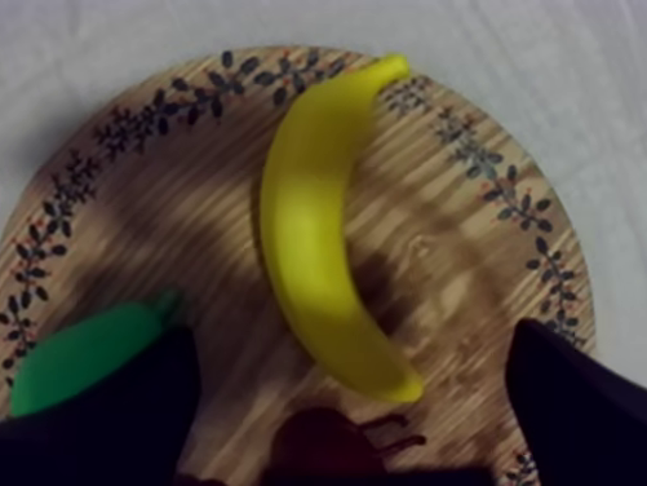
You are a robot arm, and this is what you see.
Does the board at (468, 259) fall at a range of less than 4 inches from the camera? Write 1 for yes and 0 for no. 0
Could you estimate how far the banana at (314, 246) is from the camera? 19.8 centimetres.
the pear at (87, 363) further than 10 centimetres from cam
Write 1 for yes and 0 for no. 1
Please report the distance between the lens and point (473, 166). 23.5 centimetres.
